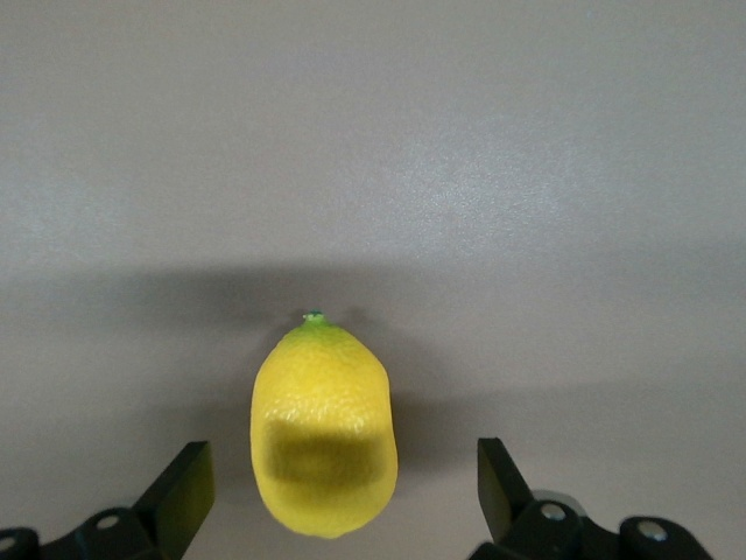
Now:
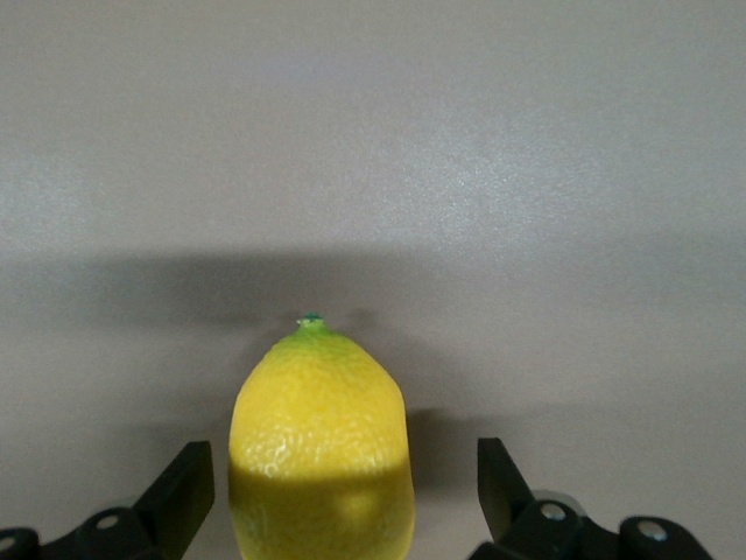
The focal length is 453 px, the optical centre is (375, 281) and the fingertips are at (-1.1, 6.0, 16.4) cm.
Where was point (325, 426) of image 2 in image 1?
[325, 393]
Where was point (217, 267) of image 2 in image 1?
[237, 274]
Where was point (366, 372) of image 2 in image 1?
[357, 354]
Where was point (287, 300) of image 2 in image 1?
[295, 300]
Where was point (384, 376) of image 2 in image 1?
[371, 357]
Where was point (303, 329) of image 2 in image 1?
[308, 322]
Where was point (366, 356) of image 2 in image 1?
[358, 343]
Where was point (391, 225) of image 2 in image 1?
[378, 238]
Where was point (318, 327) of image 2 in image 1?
[320, 320]
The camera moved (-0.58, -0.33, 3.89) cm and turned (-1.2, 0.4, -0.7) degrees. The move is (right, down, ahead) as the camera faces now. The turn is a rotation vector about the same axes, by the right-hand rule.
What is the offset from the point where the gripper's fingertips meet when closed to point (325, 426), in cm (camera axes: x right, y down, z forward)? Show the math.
Match in image 1: (325, 393)
Lens distortion: small
Corrected for the turn = (325, 393) rotated by (1.2, -0.4, 0.7) degrees = (321, 382)
Shift in y = 382 − 426 = -44 px
Pixels from centre = 382 − 281 = 101 px
Depth = (focal length × move down − pixels from centre × move ahead) / shift = (453 × (-0.33) − 101 × 3.89) / (-44) = (-149.49 − 392.89) / (-44) = -542.38 / (-44) = 12.3 cm
Right of the camera = (x − centre x) × depth / focal length = (325 − 375) × 12.3 / 453 = -1.4 cm
Down from the camera = (y − centre y) × depth / focal length = (426 − 281) × 12.3 / 453 = 3.9 cm
Offset = (right, down, depth) − fingertips = (-1.4, 3.9, 12.3) − (-1.1, 6.0, 16.4) = (-0.3, -2.1, -4.1) cm
Would closing now pinch that exact spot? no
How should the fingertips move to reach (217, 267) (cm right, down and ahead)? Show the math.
Match in image 1: (237, 274)
Lens distortion: small
Corrected for the turn = (237, 274) rotated by (1.2, -0.4, 0.7) degrees = (234, 263)
Shift in x = 234 − 217 = 17 px
Pixels from centre = 234 − 375 = -141 px
Depth = (focal length × move right − pixels from centre × move ahead) / shift = (453 × (-0.58) − (-141) × 3.89) / 17 = (-262.74 − (-548.49)) / 17 = 285.75 / 17 = 16.8 cm
Right of the camera = (x − centre x) × depth / focal length = (217 − 375) × 16.8 / 453 = -5.9 cm
Down from the camera = (y − centre y) × depth / focal length = (267 − 281) × 16.8 / 453 = -0.5 cm
Offset = (right, down, depth) − fingertips = (-5.9, -0.5, 16.8) − (-1.1, 6.0, 16.4) = (-4.8, -6.5, 0.4) cm
Would closing now pinch that exact spot? no
